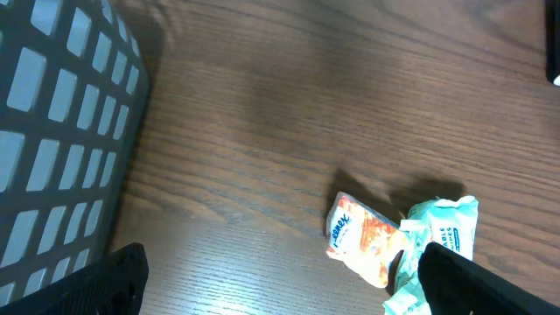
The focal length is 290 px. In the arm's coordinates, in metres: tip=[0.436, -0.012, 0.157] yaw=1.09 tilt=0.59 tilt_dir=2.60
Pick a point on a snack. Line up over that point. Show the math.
Snack: at (368, 241)
Where the gripper would land: (274, 219)
Error right in the image: about 0.071 m
Error up in the image: about -0.013 m
Image right, in the arm's axes = (cos(yaw), sin(yaw)) = (cos(1.09), sin(1.09)) = (0.462, 0.887)
Image up, in the arm's axes = (-sin(yaw), cos(yaw)) = (-0.887, 0.462)
Move = error right * image right + error up * image up = 0.071 * (0.462, 0.887) + (-0.013) * (-0.887, 0.462) = (0.044, 0.057) m
Goal = tip + move = (0.436, -0.012) + (0.044, 0.057) = (0.480, 0.045) m
Length of the move = sqrt(0.044^2 + 0.057^2) = 0.072 m
Lined up already (within 0.02 m)? 0.072 >= 0.02, so no
